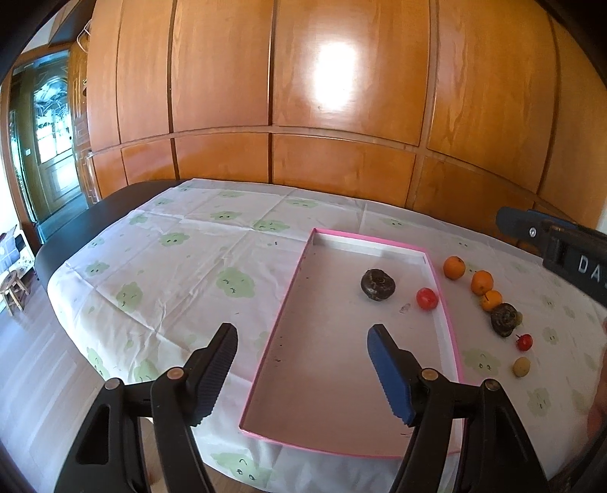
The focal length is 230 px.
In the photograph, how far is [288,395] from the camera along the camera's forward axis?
188 mm

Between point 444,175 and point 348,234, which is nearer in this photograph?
point 348,234

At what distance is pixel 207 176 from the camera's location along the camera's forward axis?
69.4cm

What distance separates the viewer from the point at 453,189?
48.4 cm

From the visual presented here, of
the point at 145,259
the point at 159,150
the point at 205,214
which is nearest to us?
the point at 145,259

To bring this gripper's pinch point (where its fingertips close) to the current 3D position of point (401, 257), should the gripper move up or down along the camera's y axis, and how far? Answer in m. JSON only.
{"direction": "up", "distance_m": 0.045}

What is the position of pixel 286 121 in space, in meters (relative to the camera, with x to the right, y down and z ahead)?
(-0.039, -0.368, 0.524)

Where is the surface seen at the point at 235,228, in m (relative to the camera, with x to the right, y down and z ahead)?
(-0.125, -0.066, 0.421)

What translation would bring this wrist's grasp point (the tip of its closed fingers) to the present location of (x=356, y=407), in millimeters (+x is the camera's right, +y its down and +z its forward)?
(49, 96, 49)

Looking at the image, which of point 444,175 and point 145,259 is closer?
point 145,259

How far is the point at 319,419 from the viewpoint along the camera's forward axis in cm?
17.0

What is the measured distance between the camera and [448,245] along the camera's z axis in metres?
0.42

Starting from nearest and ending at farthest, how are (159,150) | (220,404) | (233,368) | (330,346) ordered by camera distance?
1. (220,404)
2. (233,368)
3. (330,346)
4. (159,150)

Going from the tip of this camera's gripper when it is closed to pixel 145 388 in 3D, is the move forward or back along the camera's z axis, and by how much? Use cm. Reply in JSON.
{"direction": "back", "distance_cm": 6.8}

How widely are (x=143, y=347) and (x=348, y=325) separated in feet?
0.79

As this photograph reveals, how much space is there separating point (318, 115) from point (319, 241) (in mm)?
351

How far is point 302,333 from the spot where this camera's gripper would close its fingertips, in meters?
0.12

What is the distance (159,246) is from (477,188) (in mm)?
739

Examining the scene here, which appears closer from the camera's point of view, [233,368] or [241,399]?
[241,399]

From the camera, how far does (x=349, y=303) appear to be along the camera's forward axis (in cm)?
28.2

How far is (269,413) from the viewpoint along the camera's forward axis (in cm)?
17.2

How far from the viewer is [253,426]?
6.30 inches

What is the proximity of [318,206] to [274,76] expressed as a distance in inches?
14.68

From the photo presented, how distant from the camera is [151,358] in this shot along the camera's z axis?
0.668 feet

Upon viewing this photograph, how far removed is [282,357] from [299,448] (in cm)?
10.0

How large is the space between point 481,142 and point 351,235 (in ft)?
1.44

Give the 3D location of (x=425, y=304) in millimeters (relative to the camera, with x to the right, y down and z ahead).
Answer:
(157, 52, 264)
